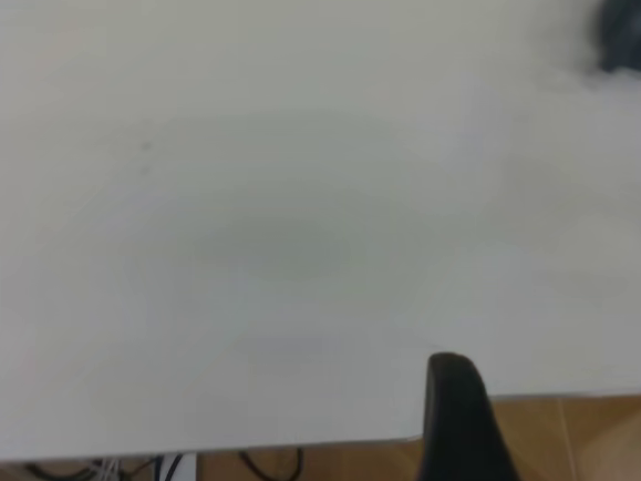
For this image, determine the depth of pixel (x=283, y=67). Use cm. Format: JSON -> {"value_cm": 57.8}
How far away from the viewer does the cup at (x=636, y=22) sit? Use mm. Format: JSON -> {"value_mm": 537}
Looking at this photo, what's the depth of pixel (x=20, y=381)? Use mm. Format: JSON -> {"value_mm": 474}
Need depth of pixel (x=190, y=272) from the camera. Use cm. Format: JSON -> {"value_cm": 50.6}
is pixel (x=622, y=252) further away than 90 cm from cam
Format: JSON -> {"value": false}
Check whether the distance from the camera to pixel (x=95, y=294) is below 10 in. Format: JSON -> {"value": false}
